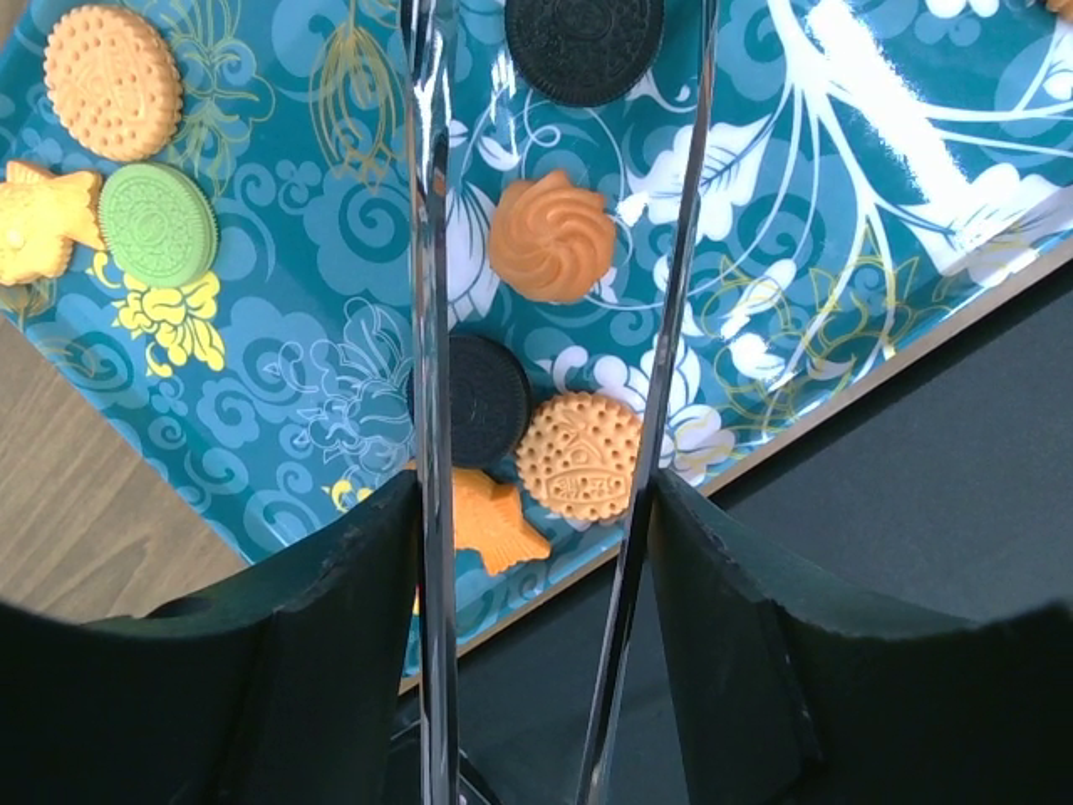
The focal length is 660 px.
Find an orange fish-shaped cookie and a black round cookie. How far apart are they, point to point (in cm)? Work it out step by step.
Orange fish-shaped cookie: at (46, 210), depth ≈ 23.6 cm
Black round cookie: at (582, 51), depth ≈ 18.9 cm
Difference in the image plane ≈ 19.5 cm
Depth difference = 23.6 - 18.9 = 4.7 cm
Total distance = √(difference in the image plane² + depth difference²) = √(19.5² + 4.7²) = 20.1 cm
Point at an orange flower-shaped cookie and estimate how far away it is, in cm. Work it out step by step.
Position in the image: (554, 230)
Edges: (498, 205), (606, 272)
Size in pixels = √((606 - 498)² + (272 - 205)²) = 127 px
True size ≈ 4.1 cm
Distance from the camera = focal length × true size / size in pixels = 660 × 4.1 / 127 = 21.3 cm
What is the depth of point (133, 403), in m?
0.267
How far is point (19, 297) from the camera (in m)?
0.256
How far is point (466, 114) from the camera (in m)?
0.210
